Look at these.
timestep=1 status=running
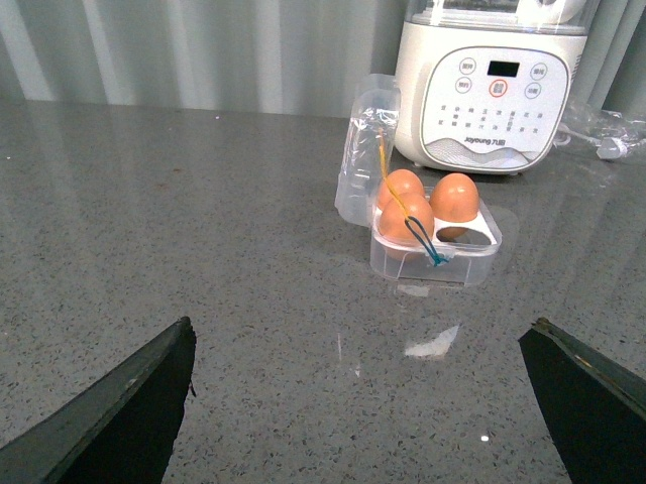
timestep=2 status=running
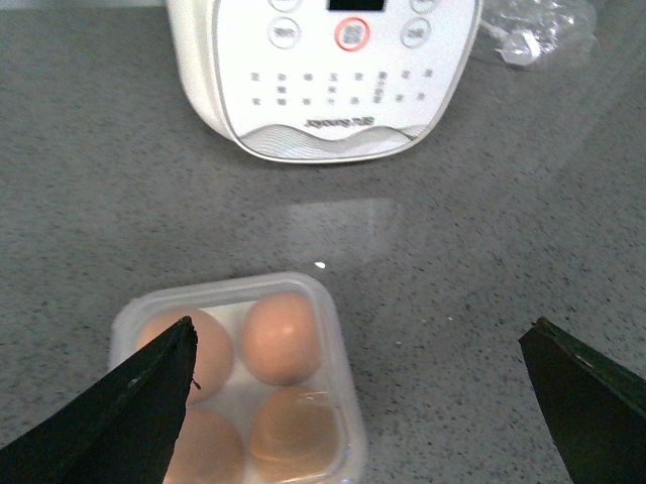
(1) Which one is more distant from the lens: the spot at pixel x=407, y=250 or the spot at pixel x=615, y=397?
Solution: the spot at pixel x=407, y=250
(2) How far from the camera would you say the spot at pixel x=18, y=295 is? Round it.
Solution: approx. 0.24 m
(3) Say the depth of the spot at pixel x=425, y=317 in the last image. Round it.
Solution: approx. 0.25 m
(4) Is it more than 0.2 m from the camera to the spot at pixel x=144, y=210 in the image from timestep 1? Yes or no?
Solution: yes
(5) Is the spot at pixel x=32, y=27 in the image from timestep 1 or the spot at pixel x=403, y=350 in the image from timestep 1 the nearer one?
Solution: the spot at pixel x=403, y=350 in the image from timestep 1
